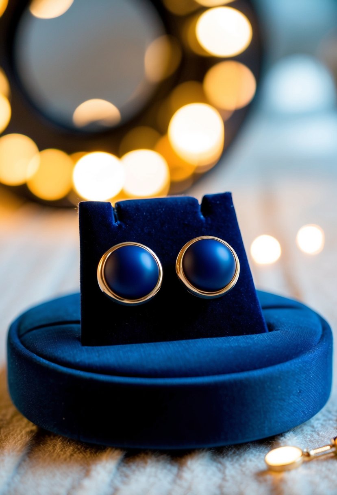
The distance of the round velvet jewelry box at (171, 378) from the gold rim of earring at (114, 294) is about 0.026 m.
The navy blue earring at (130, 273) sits 0.179 m from the camera.
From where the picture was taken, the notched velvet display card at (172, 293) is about 0.189 m away.
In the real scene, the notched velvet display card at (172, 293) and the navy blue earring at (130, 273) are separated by 0.015 m, point to point.
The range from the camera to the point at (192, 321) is 0.188 m.
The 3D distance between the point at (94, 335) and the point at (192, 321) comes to 0.024 m.
